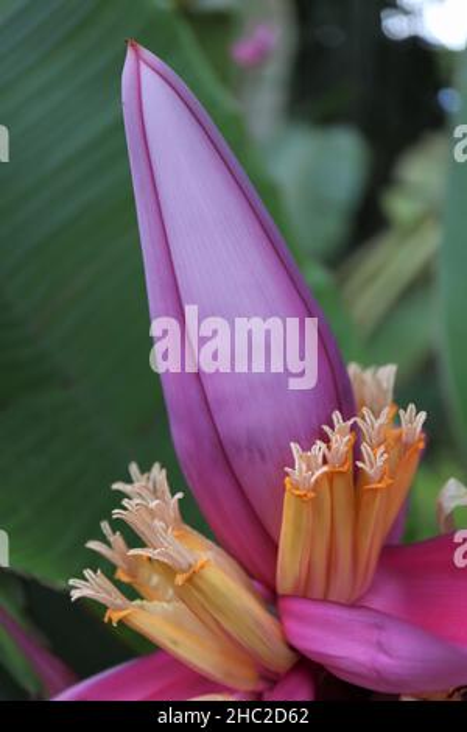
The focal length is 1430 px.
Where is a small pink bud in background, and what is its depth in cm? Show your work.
Location: (254, 45)
Endpoints: (235, 63), (276, 28)
Size in the image = √((276 − 235)² + (63 − 28)²) = 54 px
Real size ≈ 5.0 cm
Distance = focal length × real size ÷ size in the image = 1430 × 5.0 ÷ 54 = 132.4 cm
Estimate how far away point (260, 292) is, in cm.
59.2
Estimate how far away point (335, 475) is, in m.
0.602
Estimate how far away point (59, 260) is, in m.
0.717
